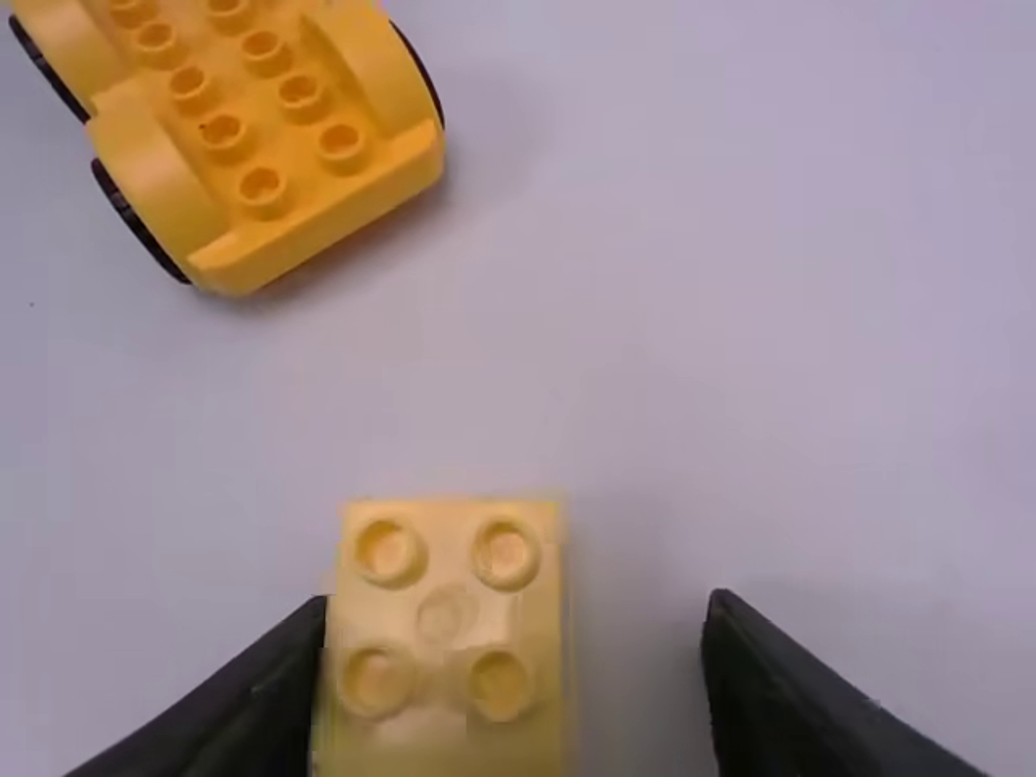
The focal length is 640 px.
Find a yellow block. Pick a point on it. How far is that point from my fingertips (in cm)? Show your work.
Where the fingertips would meet: at (524, 628), depth ≈ 9.5 cm
Yellow block: at (444, 670), depth ≈ 8.0 cm
Ahead = object depth - fingertip depth = 8.0 - 9.5 = -1.5 cm
Right of the fingertips ≈ -1.0 cm
Down from the fingertips ≈ 0.0 cm
Distance = √(ahead² + right² + down²) = √((-1.5)² + (-1.0)² + 0.0²) = 1.8 cm
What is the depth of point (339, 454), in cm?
11.7
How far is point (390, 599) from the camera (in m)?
0.083
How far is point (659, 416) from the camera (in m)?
0.116
